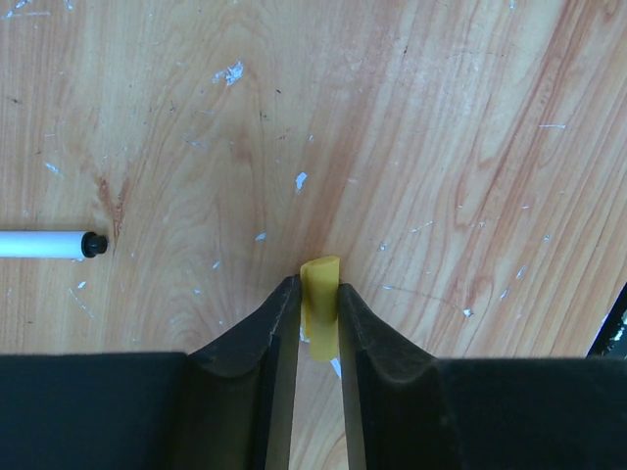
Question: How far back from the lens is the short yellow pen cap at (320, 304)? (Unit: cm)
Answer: 14.4 centimetres

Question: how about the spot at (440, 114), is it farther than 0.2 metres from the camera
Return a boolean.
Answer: false

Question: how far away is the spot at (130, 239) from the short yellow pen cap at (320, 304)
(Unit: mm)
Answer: 76 millimetres

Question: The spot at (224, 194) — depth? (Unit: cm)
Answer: 14.1 centimetres

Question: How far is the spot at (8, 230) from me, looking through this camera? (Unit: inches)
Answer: 5.5 inches

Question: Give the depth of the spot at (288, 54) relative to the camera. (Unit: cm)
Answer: 12.8 centimetres

